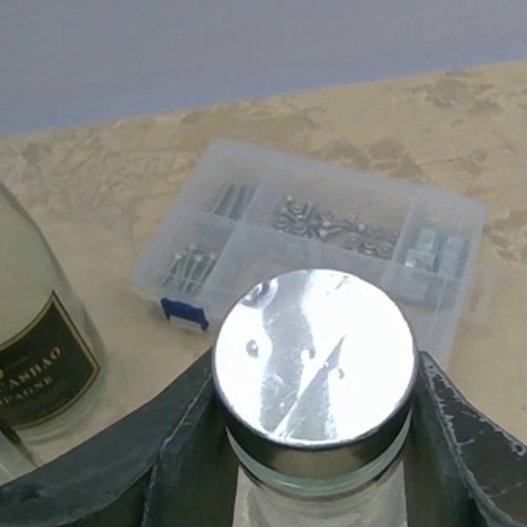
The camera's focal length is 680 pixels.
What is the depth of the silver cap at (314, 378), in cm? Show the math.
Actual size ≈ 3.4 cm
Edge pixels: (314, 270), (314, 477)
Apparent size = 477 - 270 = 207 px
Distance = focal length · actual size / apparent size = 680 · 3.4 / 207 = 11.2 cm
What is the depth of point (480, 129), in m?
0.56
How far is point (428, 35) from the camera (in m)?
0.59
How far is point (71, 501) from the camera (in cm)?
6.9
